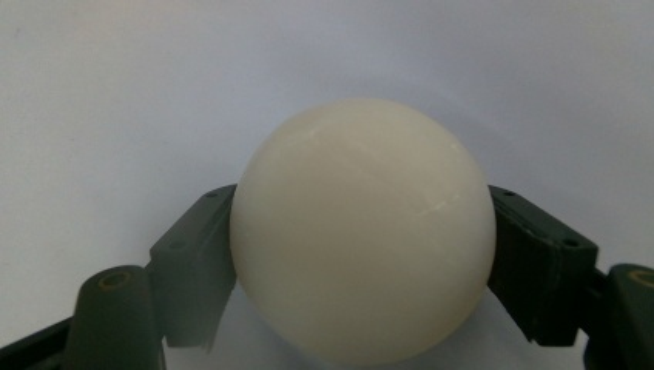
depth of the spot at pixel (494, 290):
8.5 cm
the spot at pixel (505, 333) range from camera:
10.8 cm
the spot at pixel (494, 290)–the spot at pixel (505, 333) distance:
3.5 cm
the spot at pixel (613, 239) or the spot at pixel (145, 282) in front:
the spot at pixel (145, 282)
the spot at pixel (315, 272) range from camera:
7.2 cm
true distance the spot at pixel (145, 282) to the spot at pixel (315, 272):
3.3 cm
